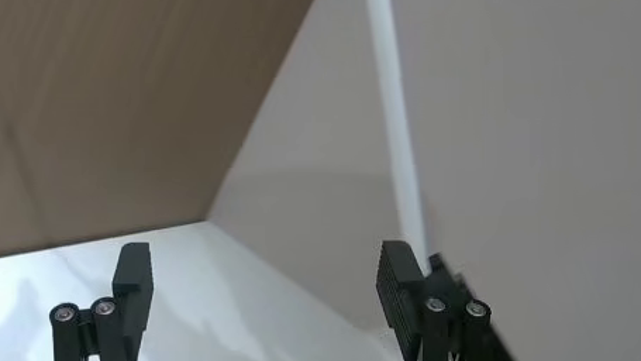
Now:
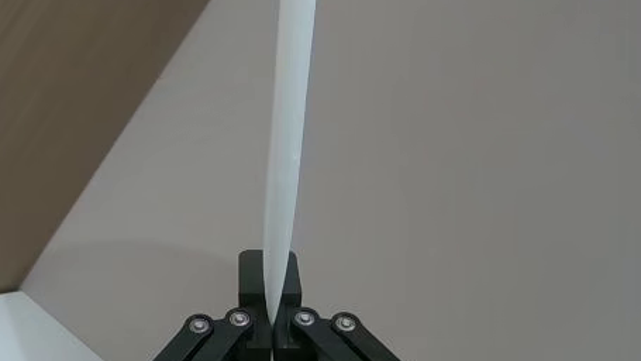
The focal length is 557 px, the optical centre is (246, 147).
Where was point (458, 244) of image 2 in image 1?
[634, 137]
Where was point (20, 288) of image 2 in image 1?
[207, 218]
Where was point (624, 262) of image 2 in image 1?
out of view
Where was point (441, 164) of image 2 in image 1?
[609, 56]
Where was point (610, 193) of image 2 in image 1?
out of view
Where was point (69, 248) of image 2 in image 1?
[245, 180]
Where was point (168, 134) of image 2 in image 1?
[323, 65]
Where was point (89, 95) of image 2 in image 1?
[248, 38]
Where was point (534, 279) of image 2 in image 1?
out of view
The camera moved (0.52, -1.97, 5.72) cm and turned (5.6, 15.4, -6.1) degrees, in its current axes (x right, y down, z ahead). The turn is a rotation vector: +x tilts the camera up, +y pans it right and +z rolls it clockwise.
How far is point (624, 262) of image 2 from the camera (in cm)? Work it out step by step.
In image 1: out of view, so can't triangulate
Depth: about 50.9 cm
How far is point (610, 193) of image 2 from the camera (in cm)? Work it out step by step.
In image 1: out of view, so can't triangulate
Depth: about 51.5 cm
